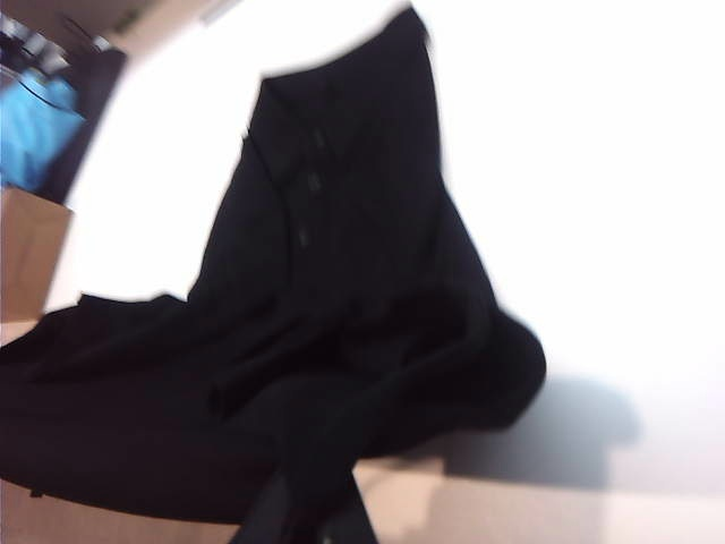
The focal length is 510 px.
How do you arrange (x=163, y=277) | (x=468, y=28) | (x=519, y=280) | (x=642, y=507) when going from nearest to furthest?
(x=642, y=507) → (x=519, y=280) → (x=468, y=28) → (x=163, y=277)

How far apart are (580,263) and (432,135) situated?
13.5 cm

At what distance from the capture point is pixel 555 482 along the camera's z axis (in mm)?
246

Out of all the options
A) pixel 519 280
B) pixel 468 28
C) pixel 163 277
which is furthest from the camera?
pixel 163 277

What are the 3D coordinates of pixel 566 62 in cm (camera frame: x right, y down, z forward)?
(11.9, -12.5, 31.2)

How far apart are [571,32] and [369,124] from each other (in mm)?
145

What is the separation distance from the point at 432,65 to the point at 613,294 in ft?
0.711

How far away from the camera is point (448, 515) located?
27.4cm

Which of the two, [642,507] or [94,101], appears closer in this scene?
[642,507]

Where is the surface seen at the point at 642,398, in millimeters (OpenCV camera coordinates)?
(124, 58, 235)

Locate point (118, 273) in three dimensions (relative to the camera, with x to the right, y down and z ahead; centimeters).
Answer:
(-30.4, 0.4, 62.7)

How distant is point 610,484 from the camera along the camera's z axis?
23.2cm

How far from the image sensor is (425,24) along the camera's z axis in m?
0.399

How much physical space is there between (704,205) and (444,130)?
0.533 ft

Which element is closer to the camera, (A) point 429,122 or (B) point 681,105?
(B) point 681,105

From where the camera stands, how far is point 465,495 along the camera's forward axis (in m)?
0.272

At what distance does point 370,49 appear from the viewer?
42.5 centimetres

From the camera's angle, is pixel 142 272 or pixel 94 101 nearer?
pixel 142 272

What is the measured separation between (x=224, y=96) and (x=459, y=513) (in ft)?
1.633

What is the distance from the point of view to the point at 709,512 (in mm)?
207

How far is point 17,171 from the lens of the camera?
2.702 ft

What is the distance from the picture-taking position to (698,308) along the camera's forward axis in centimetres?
23.1

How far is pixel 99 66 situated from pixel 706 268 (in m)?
0.952
